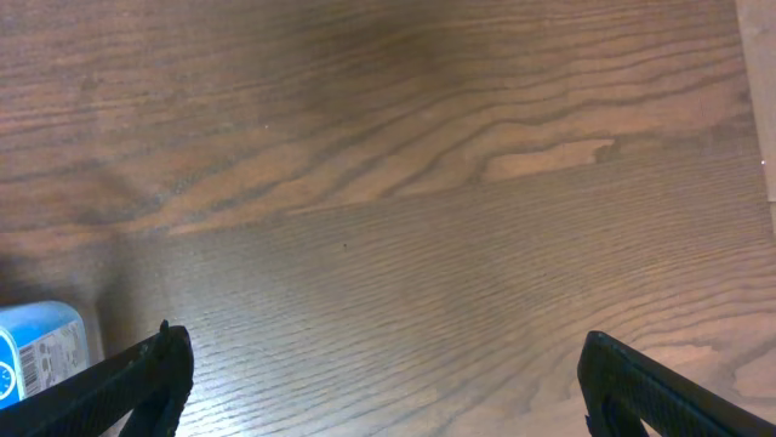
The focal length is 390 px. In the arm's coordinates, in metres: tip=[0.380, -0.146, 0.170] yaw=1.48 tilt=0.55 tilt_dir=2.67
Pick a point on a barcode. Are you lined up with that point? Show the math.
Barcode: pixel (28, 351)
Going straight down, the gripper lands at: (326, 287)
Offset right in the image ~ -0.148 m
Offset up in the image ~ -0.025 m
Image right, in the arm's axes = (cos(yaw), sin(yaw)) = (cos(1.48), sin(1.48)) = (0.091, 0.996)
Image up, in the arm's axes = (-sin(yaw), cos(yaw)) = (-0.996, 0.091)
Move = offset right * image right + offset up * image up = -0.148 * (0.091, 0.996) + (-0.025) * (-0.996, 0.091) = (0.011, -0.150) m
Target = tip + move = (0.380, -0.146) + (0.011, -0.150) = (0.391, -0.296) m
Distance to move = sqrt(0.011**2 + (-0.150)**2) = 0.150 m
Lined up (within 0.02 m)? 0.150 >= 0.02, so no
